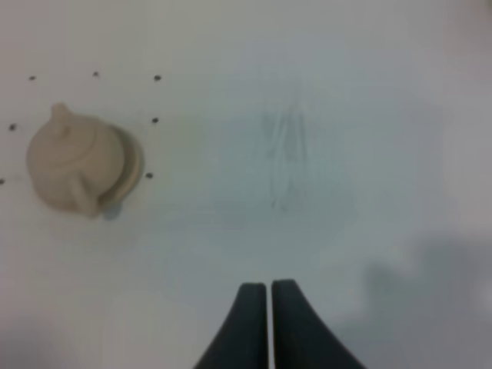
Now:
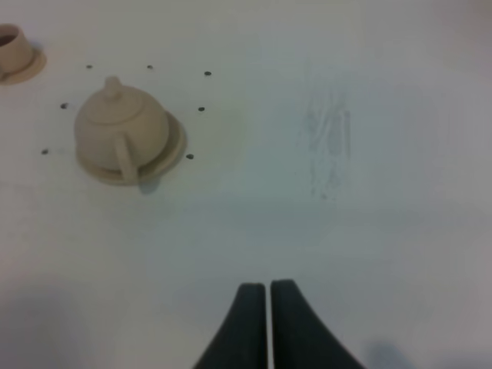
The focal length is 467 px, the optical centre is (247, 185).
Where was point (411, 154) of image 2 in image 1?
[364, 155]
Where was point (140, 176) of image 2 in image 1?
[100, 204]
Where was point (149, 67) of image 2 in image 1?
[95, 74]
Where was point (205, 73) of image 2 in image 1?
[155, 78]
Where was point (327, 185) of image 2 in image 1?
[285, 196]
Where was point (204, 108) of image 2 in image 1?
[158, 119]
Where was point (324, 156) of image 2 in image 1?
[281, 164]
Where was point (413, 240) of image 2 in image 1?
[367, 247]
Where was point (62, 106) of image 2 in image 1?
[11, 127]
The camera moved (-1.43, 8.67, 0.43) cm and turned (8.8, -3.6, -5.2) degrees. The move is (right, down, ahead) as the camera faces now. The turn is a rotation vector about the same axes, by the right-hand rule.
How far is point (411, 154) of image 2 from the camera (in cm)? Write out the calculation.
Same point in image 1: (364, 155)
Lens distortion: small
Corrected for the turn = (364, 155) rotated by (-8.8, 3.6, 5.2) degrees = (395, 239)
Shift in y = 239 - 154 = 85 px
Pixels from centre = 239 - 185 = 54 px
Depth = (focal length × move down - pixels from centre × move ahead) / shift = (467 × 8.67 - 54 × 0.43) / 85 = (4048.89 - 23.22) / 85 = 4025.67 / 85 = 47.4 cm
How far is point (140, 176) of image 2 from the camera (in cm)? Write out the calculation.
Same point in image 1: (100, 204)
Lens distortion: small
Corrected for the turn = (100, 204) rotated by (-8.8, 3.6, 5.2) degrees = (125, 264)
Shift in y = 264 - 176 = 88 px
Pixels from centre = 264 - 185 = 79 px
Depth = (focal length × move down - pixels from centre × move ahead) / shift = (467 × 8.67 - 79 × 0.43) / 88 = (4048.89 - 33.97) / 88 = 4014.92 / 88 = 45.6 cm
